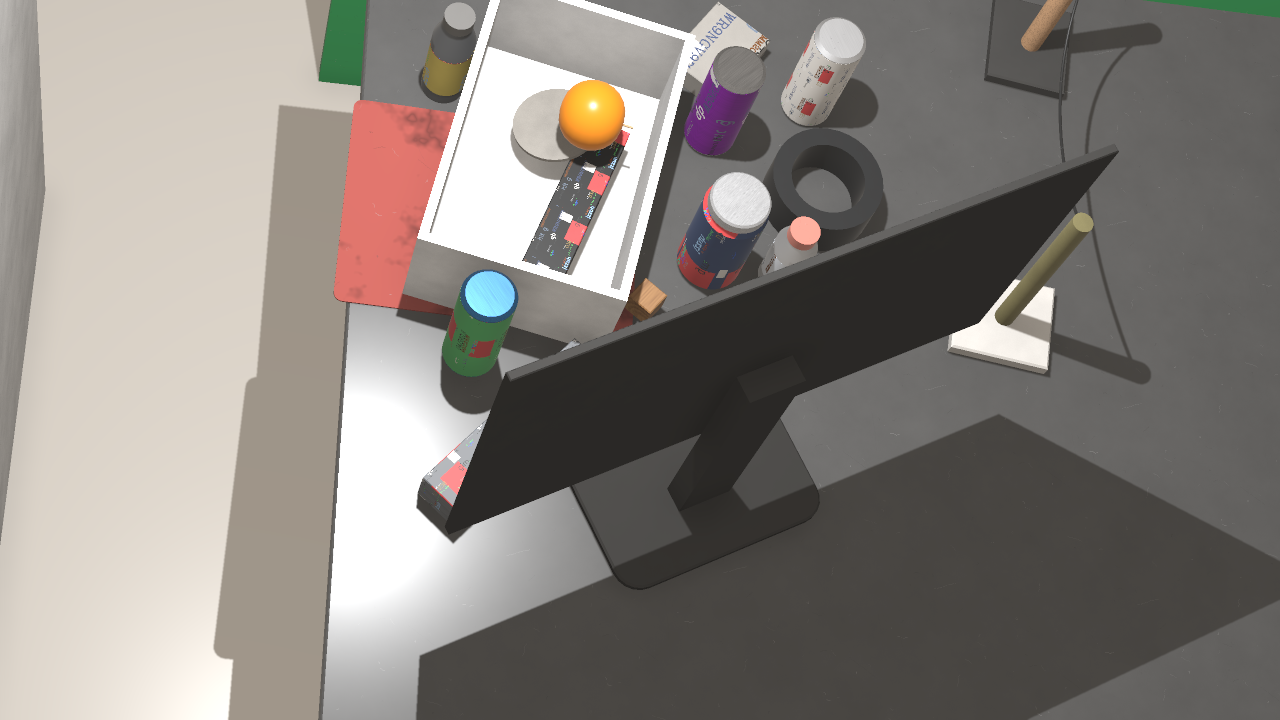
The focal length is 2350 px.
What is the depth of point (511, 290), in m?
2.12
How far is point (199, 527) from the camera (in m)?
2.89
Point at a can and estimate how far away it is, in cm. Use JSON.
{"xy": [724, 100], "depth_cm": 227.7}
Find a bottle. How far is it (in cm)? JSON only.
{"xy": [450, 54], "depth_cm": 225.5}
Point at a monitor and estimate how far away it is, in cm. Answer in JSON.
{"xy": [744, 382], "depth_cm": 197.0}
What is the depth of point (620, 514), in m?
2.19
